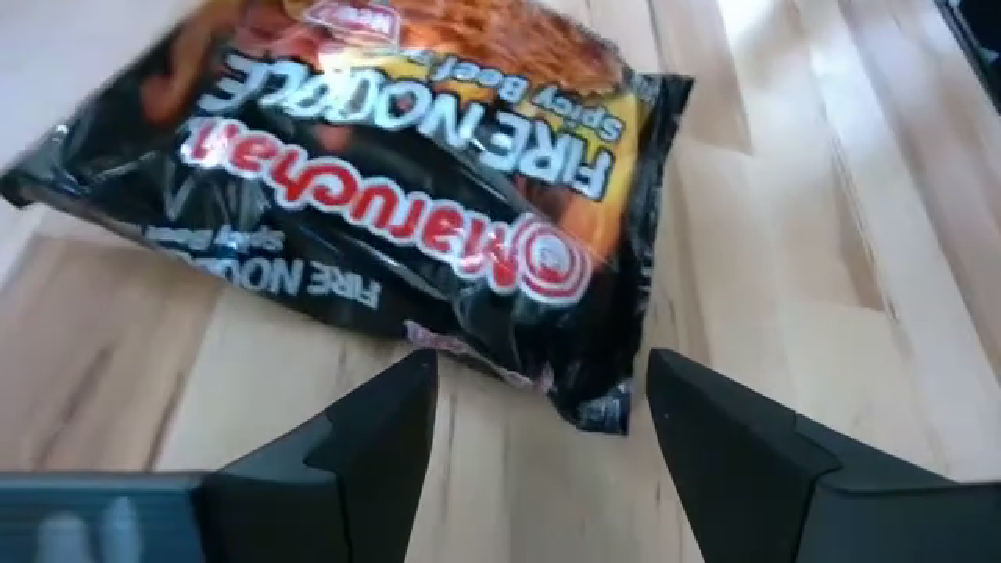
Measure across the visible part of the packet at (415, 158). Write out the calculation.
Real size ≈ 12.9 cm
Edges: (149, 52), (651, 252)
Apparent size = √((651 − 149)² + (252 − 52)²) = 540 px
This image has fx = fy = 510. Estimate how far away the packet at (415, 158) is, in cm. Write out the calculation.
Distance = focal length × real size ÷ apparent size = 510 × 12.9 ÷ 540 = 12.2 cm
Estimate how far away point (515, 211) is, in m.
0.12
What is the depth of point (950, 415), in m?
0.17
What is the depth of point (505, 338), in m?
0.11
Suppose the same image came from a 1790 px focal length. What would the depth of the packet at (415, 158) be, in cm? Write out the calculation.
Distance = focal length × real size ÷ apparent size = 1790 × 12.9 ÷ 540 = 42.8 cm
